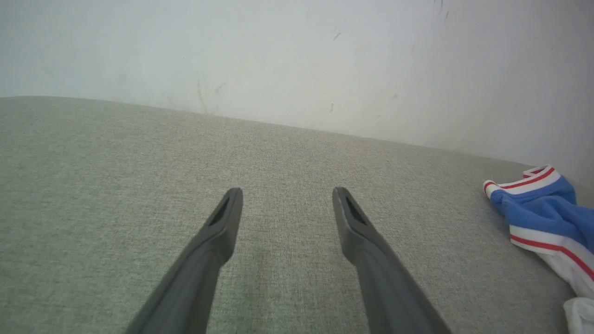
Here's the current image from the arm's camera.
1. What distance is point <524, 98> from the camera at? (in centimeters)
48
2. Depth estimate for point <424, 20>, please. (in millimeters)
385
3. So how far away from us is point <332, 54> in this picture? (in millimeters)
414
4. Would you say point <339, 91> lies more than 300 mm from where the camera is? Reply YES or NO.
YES.
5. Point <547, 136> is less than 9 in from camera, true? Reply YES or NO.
NO.
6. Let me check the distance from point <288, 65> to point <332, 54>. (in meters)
0.08
